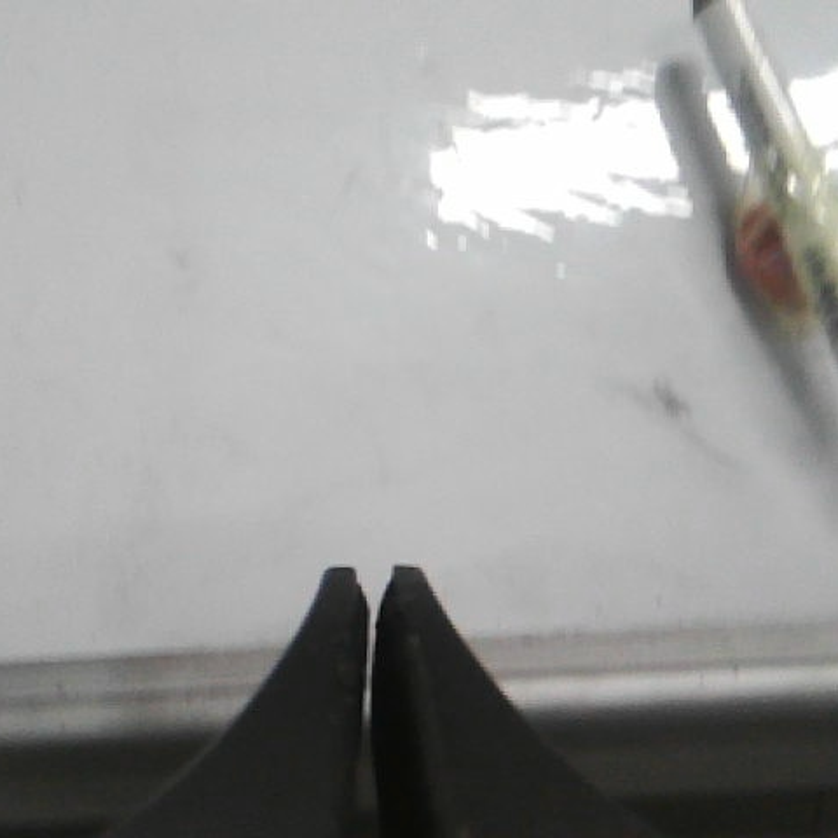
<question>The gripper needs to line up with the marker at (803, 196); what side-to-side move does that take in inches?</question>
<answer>Something like 4.5 inches right.</answer>
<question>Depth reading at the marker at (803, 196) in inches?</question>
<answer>Its depth is about 8.9 inches.</answer>
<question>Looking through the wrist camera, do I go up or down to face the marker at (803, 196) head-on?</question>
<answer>Shift up, then it points at the marker at (803, 196).</answer>
